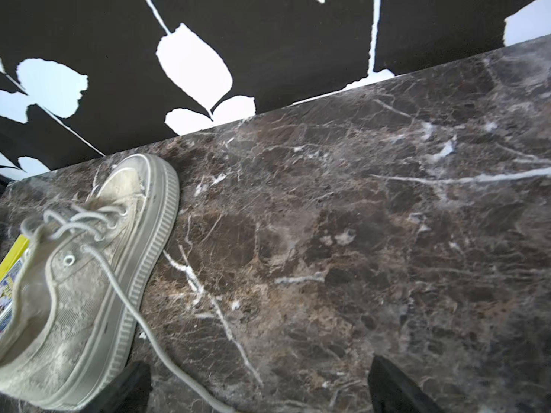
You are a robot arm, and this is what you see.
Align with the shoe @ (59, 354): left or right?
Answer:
From the hand's current position, the shoe @ (59, 354) is to the left.
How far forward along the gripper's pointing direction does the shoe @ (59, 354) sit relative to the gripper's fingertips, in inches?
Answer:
Moving straight along its axis, the tool tip reaches the level of the shoe @ (59, 354) after 2.7 in.
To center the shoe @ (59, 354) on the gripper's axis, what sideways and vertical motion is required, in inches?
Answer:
In the gripper's frame, pointing the fingers straight at the shoe @ (59, 354) calls for a shift of 6.0 in to the left and 3.1 in down.
